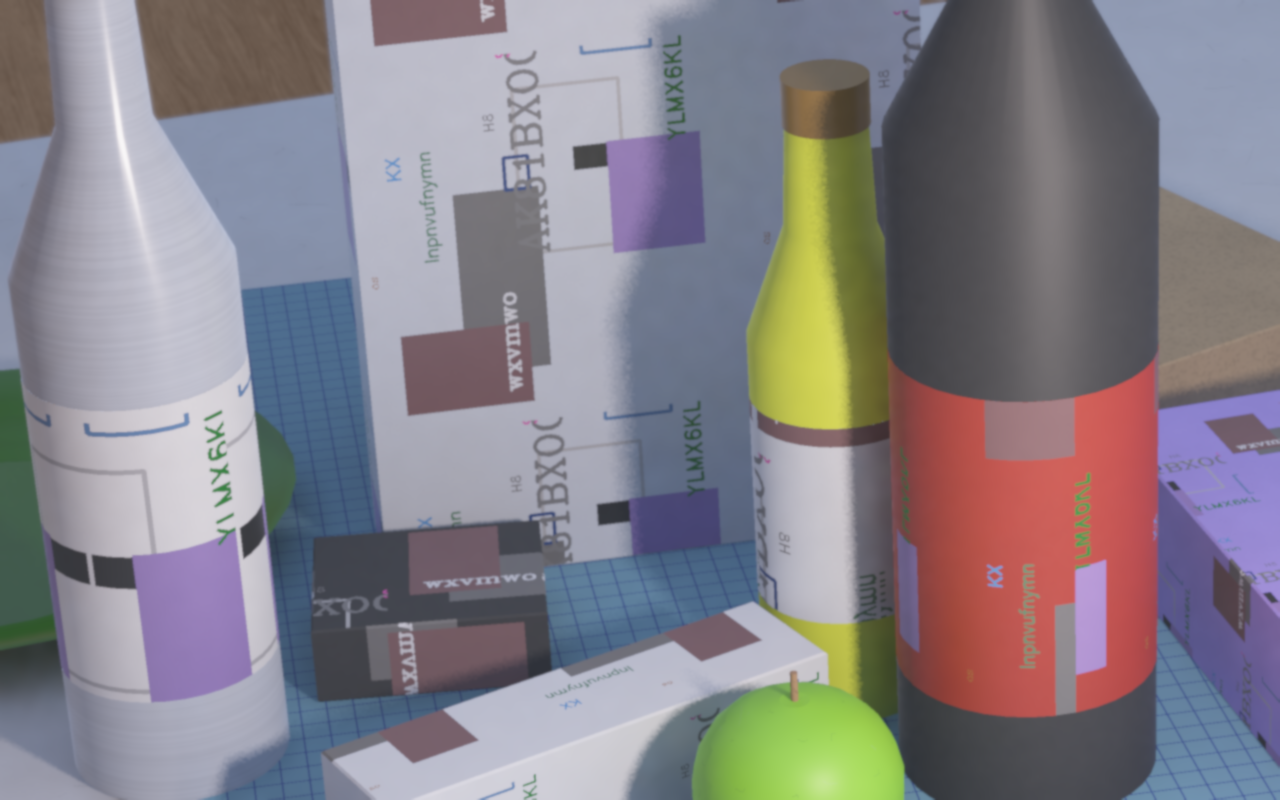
### How much distance separates the camera from the box located at (429, 610)? Report lengths in m. Number only.
1.33

### depth of the spot at (734, 9)
Report lengths in m. Number only.
1.34

### When you look at this photo, can you tell me which of the two, the spot at (990, 437) or the spot at (0, 577), is positioned farther away from the camera that took it?
spot at (0, 577)

### From the camera's viewpoint, is the spot at (348, 310) closer in than the spot at (378, 314)?
no

### Estimate the distance from the camera to the spot at (551, 145). Report lengths in m. Number only.
1.35

### Find the distance between the bottle located at (826, 391) and the camera. Report lengths in m. Number only.
1.25

### distance from camera to the spot at (738, 241)? Report lengths in m. Number only.
1.38

